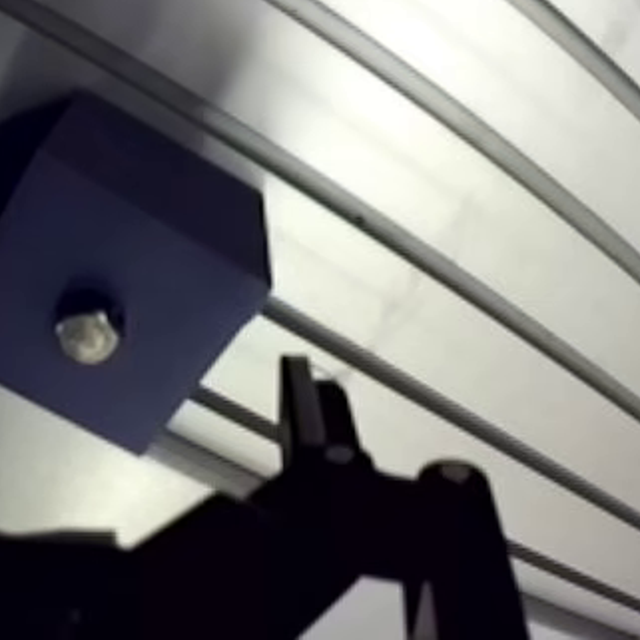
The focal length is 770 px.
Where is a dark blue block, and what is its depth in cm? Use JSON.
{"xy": [130, 224], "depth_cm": 20.1}
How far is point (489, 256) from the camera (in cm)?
28.3
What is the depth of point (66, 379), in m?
0.222
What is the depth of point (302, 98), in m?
0.255
